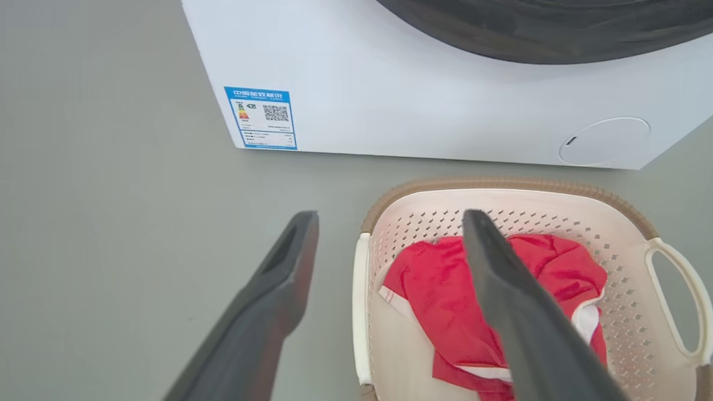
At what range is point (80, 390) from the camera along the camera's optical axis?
381 mm

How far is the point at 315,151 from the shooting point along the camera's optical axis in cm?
50.2

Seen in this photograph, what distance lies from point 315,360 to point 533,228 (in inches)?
11.35

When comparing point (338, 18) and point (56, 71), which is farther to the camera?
point (56, 71)

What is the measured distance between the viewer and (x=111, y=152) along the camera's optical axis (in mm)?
509

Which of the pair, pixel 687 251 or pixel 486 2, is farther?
pixel 687 251

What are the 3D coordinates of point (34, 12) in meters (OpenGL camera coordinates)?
(-0.520, 0.305, -0.627)

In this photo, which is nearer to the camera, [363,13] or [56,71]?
[363,13]

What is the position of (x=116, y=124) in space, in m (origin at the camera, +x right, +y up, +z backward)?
(-0.323, 0.103, -0.530)

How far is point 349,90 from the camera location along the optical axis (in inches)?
15.72

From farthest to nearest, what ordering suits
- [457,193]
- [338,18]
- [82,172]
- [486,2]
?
1. [82,172]
2. [457,193]
3. [338,18]
4. [486,2]

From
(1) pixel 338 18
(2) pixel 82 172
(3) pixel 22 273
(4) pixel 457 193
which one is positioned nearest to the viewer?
(1) pixel 338 18

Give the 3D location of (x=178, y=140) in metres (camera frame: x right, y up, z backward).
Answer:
(-0.239, 0.081, -0.525)

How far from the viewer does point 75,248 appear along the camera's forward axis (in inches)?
17.50

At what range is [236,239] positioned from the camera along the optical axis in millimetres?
465

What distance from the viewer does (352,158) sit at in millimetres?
533

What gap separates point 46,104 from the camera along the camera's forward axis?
0.537 m

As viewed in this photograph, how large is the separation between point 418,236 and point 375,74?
188 millimetres

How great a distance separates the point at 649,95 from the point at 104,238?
0.648m

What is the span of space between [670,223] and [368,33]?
1.793 ft

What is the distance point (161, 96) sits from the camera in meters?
0.560

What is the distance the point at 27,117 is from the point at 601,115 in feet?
2.425

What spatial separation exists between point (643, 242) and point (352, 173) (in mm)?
354
